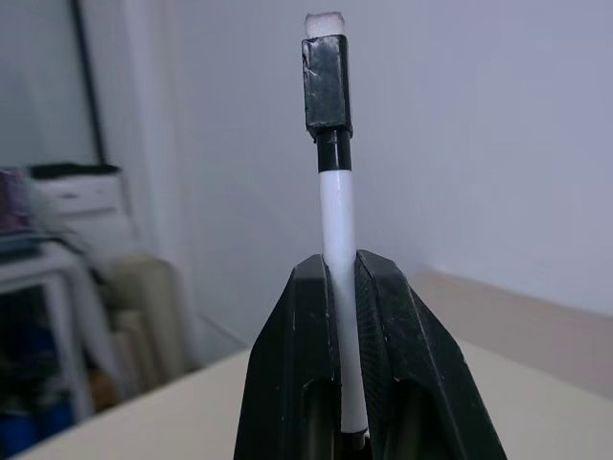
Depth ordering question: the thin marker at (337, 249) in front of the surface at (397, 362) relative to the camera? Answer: No
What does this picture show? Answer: It shows a close view of a black gripper with a slim writing tool clasped between its fingers, in a room with pale walls.
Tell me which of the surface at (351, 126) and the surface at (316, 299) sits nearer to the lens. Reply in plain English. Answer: Between the surface at (351, 126) and the surface at (316, 299), the one more in the foreground is the surface at (316, 299).
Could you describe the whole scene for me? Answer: A black two-fingered gripper holds a slim white pen-like item with a black cap upright in front of a pale wall. Below and behind it is a light, cream-coloured surface. On the left, the blurry background shows a white frame or stand with assorted items on and around it.
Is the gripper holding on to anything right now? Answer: Yes, it is holding a white marker with a black cap upright between its two black fingers.
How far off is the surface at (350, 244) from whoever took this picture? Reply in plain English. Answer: The range from the camera to the surface at (350, 244) is 9.6 cm.
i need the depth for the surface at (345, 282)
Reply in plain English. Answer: From the look of it, the surface at (345, 282) is 9.4 cm from the camera.
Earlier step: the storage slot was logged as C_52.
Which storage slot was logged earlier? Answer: The storage slot logged earlier was C_52.
